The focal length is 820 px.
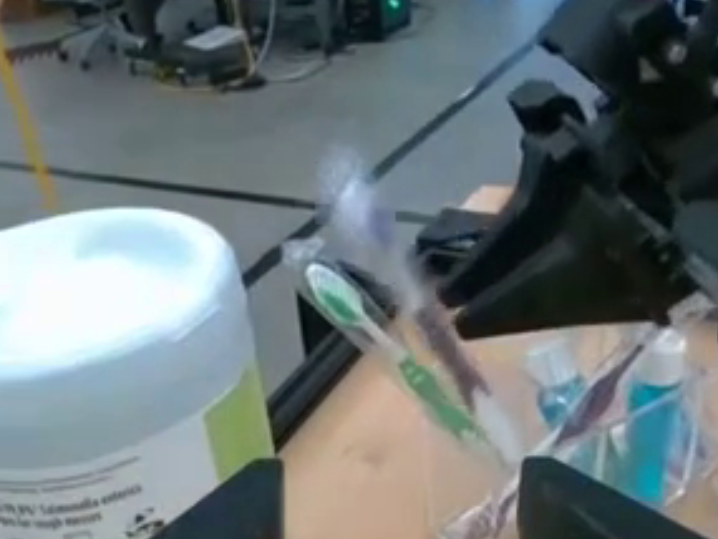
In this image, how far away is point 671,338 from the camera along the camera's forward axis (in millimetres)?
384

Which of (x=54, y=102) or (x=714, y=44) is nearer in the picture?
(x=714, y=44)

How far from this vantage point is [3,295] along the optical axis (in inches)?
9.01

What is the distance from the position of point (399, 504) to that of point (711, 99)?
0.833ft

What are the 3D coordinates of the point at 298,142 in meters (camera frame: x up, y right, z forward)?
(0.525, -0.259, 3.464)

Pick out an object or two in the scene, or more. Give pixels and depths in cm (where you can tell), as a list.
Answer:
- teal tube (656, 424): 39.7 cm
- cup (583, 449)

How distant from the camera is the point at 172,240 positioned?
0.826ft

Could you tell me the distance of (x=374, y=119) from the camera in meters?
3.630

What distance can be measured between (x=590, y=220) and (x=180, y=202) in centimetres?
281.5

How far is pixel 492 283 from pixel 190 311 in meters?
0.161

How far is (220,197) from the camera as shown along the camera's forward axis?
3.020m

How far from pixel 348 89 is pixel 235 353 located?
3.913 m

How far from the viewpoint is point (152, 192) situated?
10.265 feet

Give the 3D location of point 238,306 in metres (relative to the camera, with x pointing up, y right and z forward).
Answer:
(-0.011, -0.036, 0.238)

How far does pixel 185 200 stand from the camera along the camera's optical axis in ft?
9.924

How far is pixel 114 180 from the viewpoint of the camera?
327.5 cm

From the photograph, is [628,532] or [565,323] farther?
[565,323]

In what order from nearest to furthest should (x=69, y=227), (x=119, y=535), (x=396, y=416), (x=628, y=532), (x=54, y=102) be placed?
(x=628, y=532) < (x=119, y=535) < (x=69, y=227) < (x=396, y=416) < (x=54, y=102)
